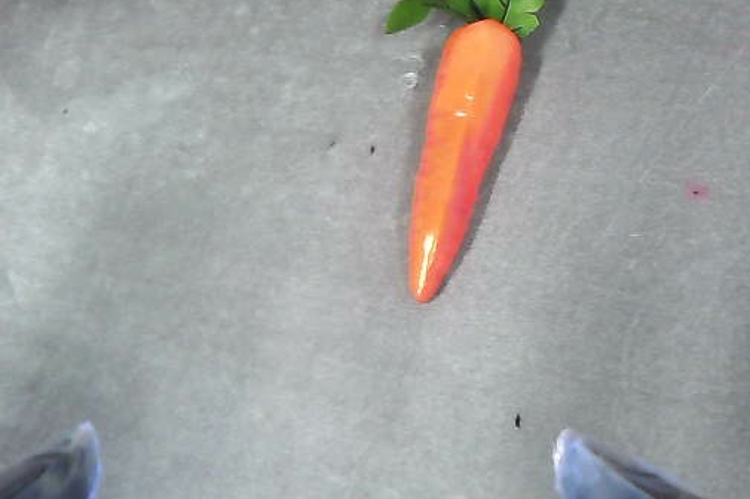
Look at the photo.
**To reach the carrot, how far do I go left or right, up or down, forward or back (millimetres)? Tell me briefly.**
70 mm right, 71 mm up and 225 mm forward in the gripper frame.

